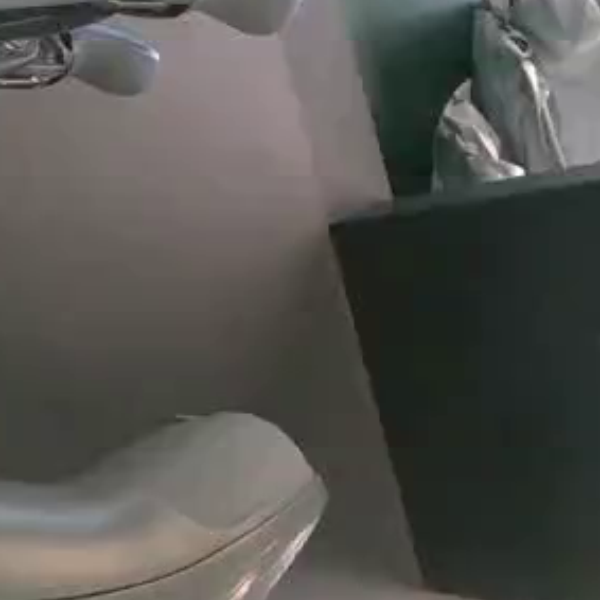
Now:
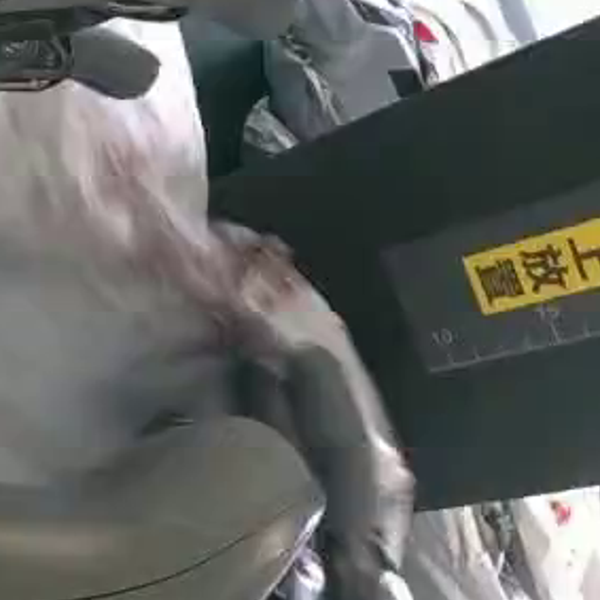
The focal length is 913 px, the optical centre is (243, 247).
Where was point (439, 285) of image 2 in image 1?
out of view
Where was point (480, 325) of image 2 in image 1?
out of view
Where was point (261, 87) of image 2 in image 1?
[466, 69]
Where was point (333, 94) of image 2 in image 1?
[552, 96]
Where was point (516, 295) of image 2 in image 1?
out of view
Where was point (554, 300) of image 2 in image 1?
out of view
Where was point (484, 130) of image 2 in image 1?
out of view
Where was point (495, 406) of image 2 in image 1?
out of view
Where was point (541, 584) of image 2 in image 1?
out of view
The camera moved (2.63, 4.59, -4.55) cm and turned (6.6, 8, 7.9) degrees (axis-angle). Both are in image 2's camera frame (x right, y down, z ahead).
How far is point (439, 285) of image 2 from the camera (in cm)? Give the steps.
Same point in image 1: out of view, so can't triangulate
Depth by eye ≈ 33.0 cm
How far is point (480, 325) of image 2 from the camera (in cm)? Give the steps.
Same point in image 1: out of view, so can't triangulate
Depth by eye ≈ 32.6 cm
